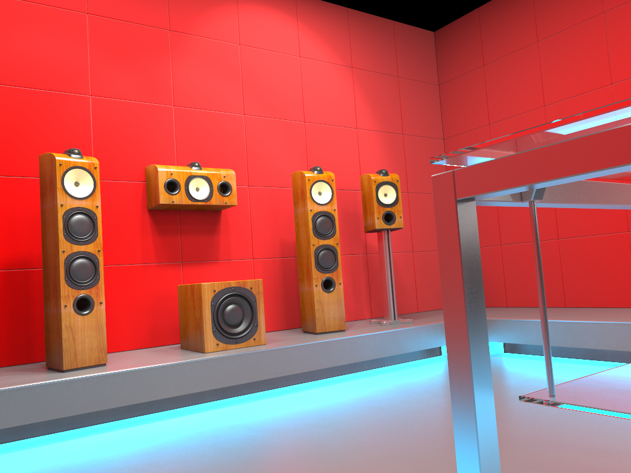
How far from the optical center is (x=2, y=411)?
6.96 ft

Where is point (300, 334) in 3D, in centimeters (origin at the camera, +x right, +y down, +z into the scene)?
(-9, 61, 344)

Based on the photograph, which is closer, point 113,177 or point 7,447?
point 7,447

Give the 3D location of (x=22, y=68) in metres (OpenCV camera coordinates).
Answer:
(-1.61, -0.93, 3.01)

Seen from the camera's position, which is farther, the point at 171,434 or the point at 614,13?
the point at 614,13

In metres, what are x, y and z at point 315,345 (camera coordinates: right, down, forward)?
(0.00, 0.59, 2.97)

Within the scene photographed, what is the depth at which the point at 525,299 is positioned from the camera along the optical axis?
13.9 ft

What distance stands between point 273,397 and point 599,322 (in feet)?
5.90

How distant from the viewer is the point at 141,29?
3.42 m

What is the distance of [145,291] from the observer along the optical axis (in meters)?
3.27

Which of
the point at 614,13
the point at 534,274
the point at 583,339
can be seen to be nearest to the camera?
the point at 583,339

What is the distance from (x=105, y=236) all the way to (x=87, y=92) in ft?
2.80

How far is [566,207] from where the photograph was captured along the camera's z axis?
1.85ft

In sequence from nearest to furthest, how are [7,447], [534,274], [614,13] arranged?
[7,447] → [614,13] → [534,274]

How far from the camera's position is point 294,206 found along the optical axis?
357 centimetres

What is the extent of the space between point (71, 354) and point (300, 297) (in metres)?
1.46

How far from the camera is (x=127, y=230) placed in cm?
324

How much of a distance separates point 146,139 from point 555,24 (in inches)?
119

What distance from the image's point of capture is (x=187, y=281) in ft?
11.2

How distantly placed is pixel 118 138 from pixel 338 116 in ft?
5.61

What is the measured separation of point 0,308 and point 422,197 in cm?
322

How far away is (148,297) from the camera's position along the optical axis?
327 centimetres

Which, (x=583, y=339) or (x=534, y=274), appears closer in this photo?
(x=583, y=339)
